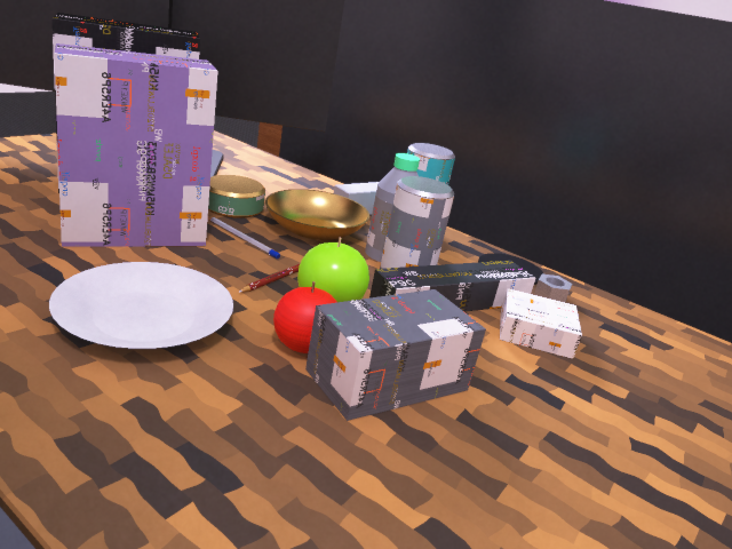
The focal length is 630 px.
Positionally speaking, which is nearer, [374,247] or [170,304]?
[170,304]

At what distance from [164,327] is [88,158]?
21.8cm

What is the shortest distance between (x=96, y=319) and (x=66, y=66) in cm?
25.3

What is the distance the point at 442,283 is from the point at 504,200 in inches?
22.06

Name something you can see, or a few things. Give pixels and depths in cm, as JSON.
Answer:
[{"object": "pencil", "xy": [245, 237], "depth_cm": 78.3}, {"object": "box", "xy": [540, 324], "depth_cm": 65.7}, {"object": "plate", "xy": [141, 304], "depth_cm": 60.3}, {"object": "pen", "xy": [270, 279], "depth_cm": 69.3}]

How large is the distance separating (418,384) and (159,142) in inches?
15.14

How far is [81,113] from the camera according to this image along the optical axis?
2.084 feet

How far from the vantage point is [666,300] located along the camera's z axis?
1.06 metres

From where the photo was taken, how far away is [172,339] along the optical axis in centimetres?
55.4

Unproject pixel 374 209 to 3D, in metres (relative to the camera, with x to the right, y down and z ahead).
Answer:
(0.011, -0.081, 0.792)

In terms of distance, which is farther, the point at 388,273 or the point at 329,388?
the point at 388,273

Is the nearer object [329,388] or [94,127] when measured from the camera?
[329,388]

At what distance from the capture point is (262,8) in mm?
914

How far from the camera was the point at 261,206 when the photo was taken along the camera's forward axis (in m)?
0.87

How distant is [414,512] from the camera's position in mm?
433

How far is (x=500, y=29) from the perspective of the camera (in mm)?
1121

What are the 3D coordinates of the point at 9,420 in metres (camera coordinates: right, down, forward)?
(-0.253, 0.104, 0.442)

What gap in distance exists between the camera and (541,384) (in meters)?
0.61
